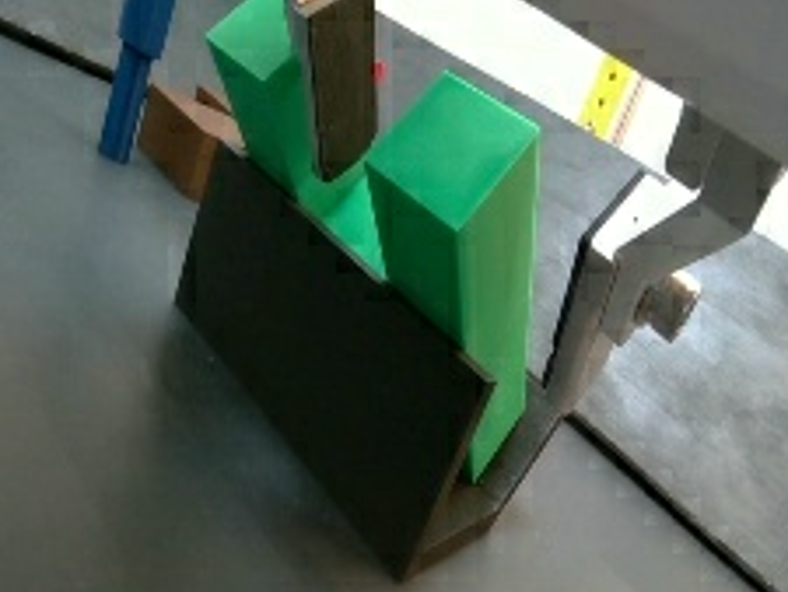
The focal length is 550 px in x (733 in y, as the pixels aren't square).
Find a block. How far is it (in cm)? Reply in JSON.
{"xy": [457, 180], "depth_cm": 12.2}
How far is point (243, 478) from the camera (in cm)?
14.6
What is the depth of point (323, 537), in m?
0.145
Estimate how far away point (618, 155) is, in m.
0.459
